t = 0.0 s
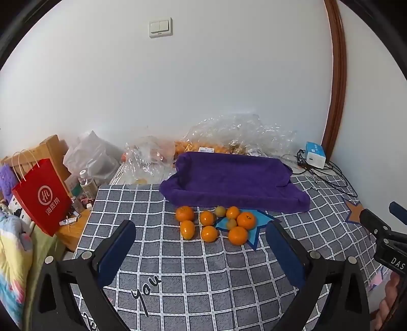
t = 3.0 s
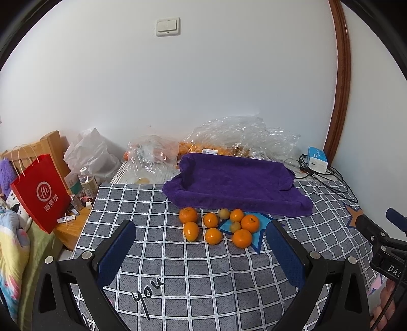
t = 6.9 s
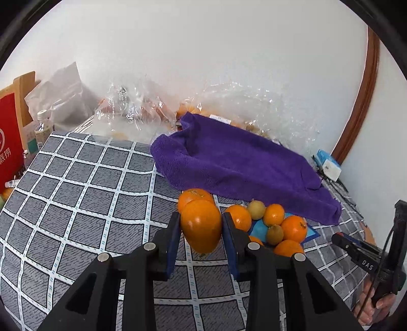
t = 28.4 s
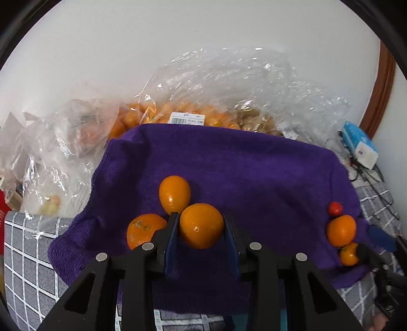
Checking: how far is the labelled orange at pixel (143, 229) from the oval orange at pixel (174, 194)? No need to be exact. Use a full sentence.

In the real scene, the labelled orange at pixel (143, 229) and the oval orange at pixel (174, 194) are separated by 45 mm, point to point.

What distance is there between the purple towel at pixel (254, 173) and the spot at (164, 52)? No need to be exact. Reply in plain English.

Straight-line distance, the purple towel at pixel (254, 173) to the spot at (164, 52): 276 mm.

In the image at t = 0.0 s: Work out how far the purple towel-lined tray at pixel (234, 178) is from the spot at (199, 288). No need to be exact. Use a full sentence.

The real-world distance between the purple towel-lined tray at pixel (234, 178) and the spot at (199, 288) is approximately 326 mm.

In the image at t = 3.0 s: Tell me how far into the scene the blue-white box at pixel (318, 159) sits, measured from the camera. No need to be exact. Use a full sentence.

The blue-white box at pixel (318, 159) appears at a camera distance of 507 mm.

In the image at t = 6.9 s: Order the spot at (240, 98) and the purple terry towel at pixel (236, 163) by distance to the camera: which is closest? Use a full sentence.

Comparing how far the spot at (240, 98) and the purple terry towel at pixel (236, 163) are from the camera, the nearer is the purple terry towel at pixel (236, 163).

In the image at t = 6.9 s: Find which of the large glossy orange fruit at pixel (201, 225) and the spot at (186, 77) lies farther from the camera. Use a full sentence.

Seen from the camera, of the large glossy orange fruit at pixel (201, 225) and the spot at (186, 77) the further one is the spot at (186, 77).

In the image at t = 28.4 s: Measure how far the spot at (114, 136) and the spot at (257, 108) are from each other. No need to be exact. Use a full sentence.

The spot at (257, 108) lies at a distance from the spot at (114, 136) of about 244 mm.

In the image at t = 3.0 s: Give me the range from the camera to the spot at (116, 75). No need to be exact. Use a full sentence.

The spot at (116, 75) appears at a camera distance of 471 mm.

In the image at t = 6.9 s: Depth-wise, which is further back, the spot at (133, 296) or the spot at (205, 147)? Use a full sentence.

Of the spot at (133, 296) and the spot at (205, 147), the more remote from the camera is the spot at (205, 147).

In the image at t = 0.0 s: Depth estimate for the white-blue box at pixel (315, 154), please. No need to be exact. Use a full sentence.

The range from the camera to the white-blue box at pixel (315, 154) is 507 mm.

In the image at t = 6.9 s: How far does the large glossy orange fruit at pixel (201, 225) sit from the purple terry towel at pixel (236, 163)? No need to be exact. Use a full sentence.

distance from the purple terry towel at pixel (236, 163) to the large glossy orange fruit at pixel (201, 225) is roughly 210 mm

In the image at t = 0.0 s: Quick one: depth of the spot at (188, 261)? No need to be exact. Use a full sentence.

The distance from the camera to the spot at (188, 261) is 263 mm.

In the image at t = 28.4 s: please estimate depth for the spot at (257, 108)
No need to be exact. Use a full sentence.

Seen from the camera, the spot at (257, 108) lies at a depth of 247 mm.

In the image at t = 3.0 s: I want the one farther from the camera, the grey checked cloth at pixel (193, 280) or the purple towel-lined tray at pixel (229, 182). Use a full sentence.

Looking at the grey checked cloth at pixel (193, 280) and the purple towel-lined tray at pixel (229, 182), the one further back is the purple towel-lined tray.

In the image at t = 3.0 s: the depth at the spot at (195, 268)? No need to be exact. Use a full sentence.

Looking through the camera, the spot at (195, 268) is about 247 mm away.

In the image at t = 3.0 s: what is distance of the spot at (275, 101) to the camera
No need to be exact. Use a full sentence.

The estimated depth of the spot at (275, 101) from the camera is 540 mm.

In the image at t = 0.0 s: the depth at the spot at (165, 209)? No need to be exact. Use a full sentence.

Measured from the camera, the spot at (165, 209) is 367 mm away.

